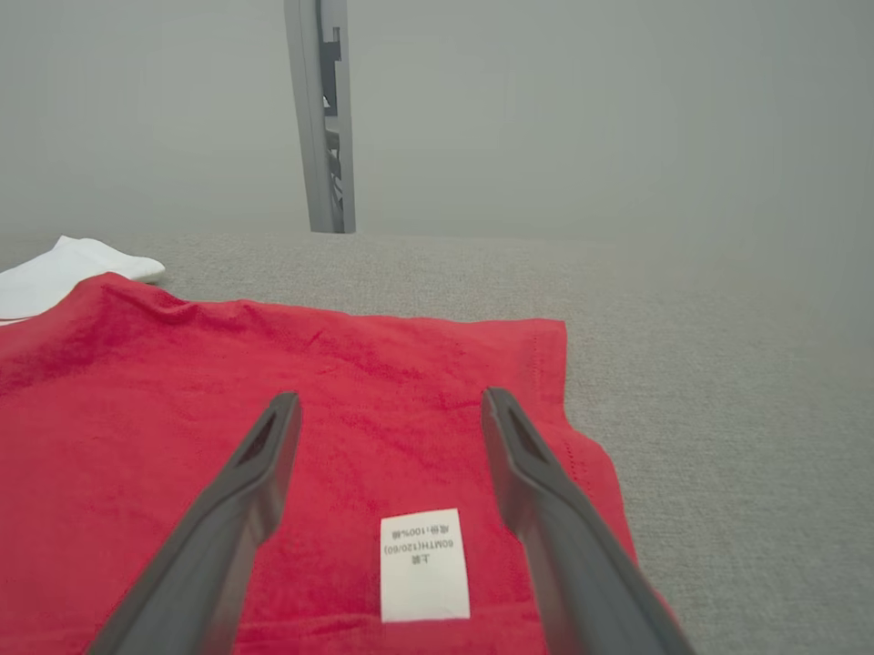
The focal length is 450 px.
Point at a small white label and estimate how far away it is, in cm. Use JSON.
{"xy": [424, 564], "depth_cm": 13.7}
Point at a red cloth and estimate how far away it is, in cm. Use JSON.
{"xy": [30, 455], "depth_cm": 18.8}
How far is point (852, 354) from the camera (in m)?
0.262
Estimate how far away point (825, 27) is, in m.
0.494
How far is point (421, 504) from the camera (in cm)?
16.9
